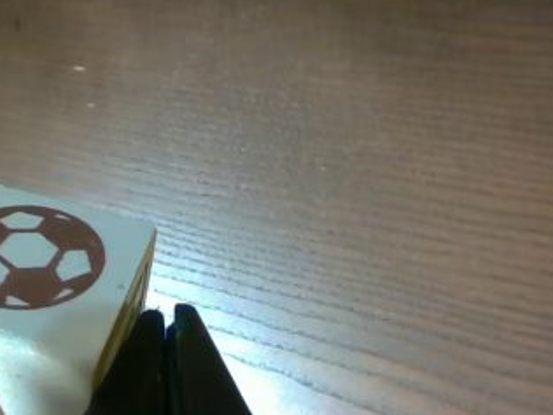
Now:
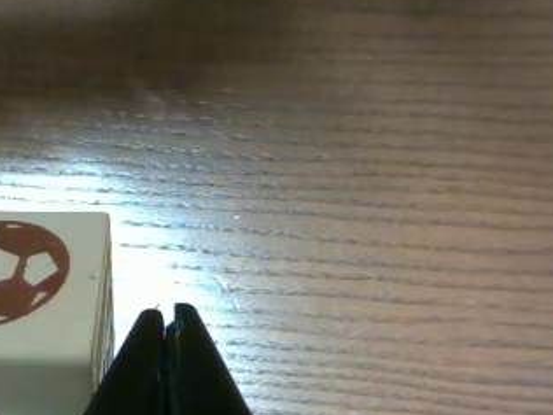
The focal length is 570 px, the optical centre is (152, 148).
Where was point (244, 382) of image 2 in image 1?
[316, 280]
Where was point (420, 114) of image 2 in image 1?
[439, 117]
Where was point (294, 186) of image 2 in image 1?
[358, 153]
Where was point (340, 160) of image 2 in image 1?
[388, 140]
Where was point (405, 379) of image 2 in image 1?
[425, 293]
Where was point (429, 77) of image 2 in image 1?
[445, 95]
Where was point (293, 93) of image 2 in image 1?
[361, 98]
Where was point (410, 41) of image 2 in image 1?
[434, 73]
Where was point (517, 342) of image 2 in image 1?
[505, 277]
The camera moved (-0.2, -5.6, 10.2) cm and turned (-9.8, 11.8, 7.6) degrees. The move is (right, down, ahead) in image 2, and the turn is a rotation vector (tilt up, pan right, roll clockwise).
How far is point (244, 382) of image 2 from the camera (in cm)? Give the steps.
Same point in image 1: (316, 280)
Lens distortion: small
Without the rotation = (316, 280) rotated by (9.8, -11.8, -7.6) degrees = (201, 163)
Disparity in y = 163 - 382 = -219 px
Pixels from centre = 163 - 148 = 15 px
Depth = (focal length * move down - pixels from centre * move ahead) / disparity = (570 * (-5.6) - 15 * 10.2) / (-219) = (-3192 - 153) / (-219) = -3345 / (-219) = 15.3 cm
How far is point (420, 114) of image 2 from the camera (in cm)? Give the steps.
Same point in image 1: (439, 117)
Lens distortion: small
Without the rotation = (439, 117) rotated by (9.8, -11.8, -7.6) degrees = (297, -5)
Disparity in x = 297 - 420 = -123 px
Pixels from centre = 297 - 152 = 145 px
Depth = (focal length * move right - pixels from centre * move ahead) / disparity = (570 * (-0.2) - 145 * 10.2) / (-123) = (-114 - 1479) / (-123) = -1593 / (-123) = 13.0 cm
